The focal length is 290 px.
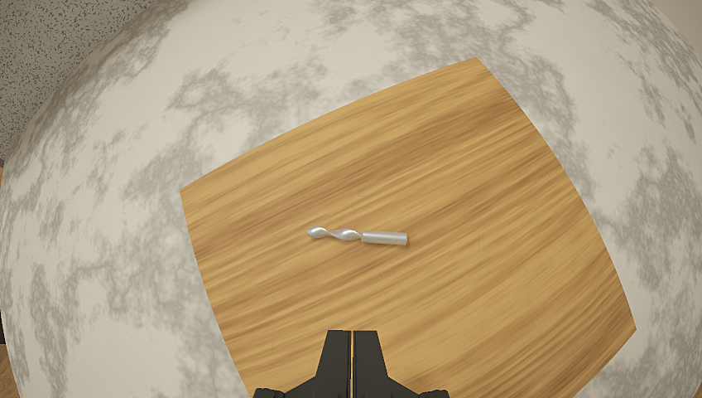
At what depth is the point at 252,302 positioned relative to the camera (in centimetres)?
19.5

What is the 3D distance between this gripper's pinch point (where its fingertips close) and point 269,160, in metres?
0.177

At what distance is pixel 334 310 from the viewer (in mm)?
190

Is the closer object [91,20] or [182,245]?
[182,245]

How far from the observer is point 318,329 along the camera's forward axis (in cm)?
18.6

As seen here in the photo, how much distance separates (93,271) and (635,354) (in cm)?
55.4

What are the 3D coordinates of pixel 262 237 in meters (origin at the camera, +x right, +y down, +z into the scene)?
(-0.067, 0.029, 0.211)

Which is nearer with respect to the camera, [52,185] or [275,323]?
[275,323]

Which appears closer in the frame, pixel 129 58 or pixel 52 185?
pixel 52 185

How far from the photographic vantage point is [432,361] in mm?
173

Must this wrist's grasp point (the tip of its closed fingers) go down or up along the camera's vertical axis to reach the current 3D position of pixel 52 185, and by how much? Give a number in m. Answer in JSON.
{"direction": "up", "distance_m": 0.070}

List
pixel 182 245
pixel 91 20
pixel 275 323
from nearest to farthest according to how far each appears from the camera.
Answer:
pixel 275 323, pixel 182 245, pixel 91 20

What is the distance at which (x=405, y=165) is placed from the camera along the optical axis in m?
0.220

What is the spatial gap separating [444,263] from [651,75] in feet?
1.573

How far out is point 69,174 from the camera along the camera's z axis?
25.9cm

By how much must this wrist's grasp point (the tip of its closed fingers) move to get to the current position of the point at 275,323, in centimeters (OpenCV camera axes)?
(-5.5, 4.1, 10.0)

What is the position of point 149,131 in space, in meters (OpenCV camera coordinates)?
(-0.225, -0.075, 0.260)

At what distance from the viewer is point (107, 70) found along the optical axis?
320mm

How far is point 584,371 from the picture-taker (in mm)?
152

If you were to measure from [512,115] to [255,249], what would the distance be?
0.819ft

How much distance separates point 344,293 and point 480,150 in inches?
6.14

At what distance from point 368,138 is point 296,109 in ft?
0.240

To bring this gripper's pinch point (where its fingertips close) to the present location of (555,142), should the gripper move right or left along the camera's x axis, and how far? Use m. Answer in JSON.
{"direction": "right", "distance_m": 0.192}

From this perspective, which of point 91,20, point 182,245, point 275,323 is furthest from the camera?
point 91,20

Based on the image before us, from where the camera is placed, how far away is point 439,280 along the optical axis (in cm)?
19.1

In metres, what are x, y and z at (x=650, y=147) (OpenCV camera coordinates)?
(0.362, -0.063, 0.208)

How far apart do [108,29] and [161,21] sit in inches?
6.46
